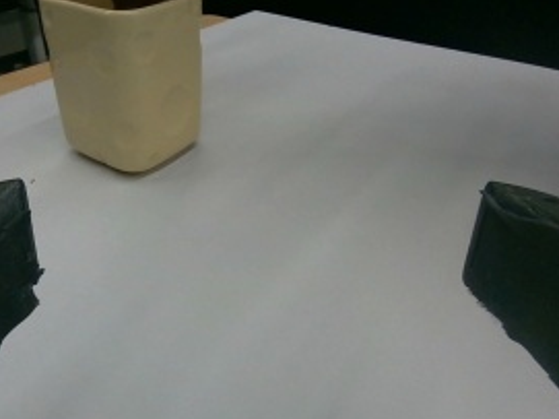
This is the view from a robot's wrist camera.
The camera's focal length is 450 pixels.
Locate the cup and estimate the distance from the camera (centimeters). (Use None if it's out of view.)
[124, 81], 25.7cm
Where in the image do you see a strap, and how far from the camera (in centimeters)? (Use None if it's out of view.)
None
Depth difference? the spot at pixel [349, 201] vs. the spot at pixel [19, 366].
Relative to the camera, the spot at pixel [349, 201] is deeper than the spot at pixel [19, 366] by 13.1cm.
